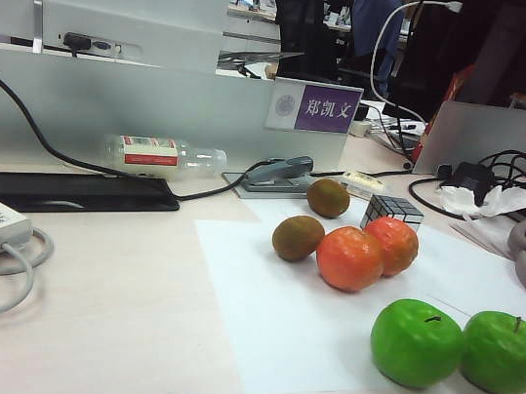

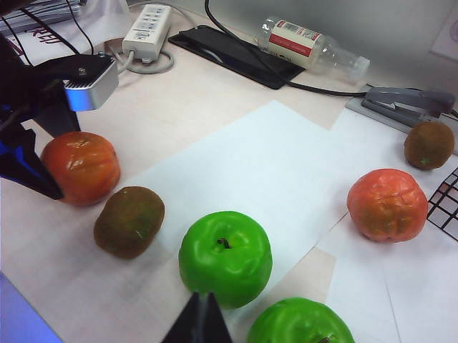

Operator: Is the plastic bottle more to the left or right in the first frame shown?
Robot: Left
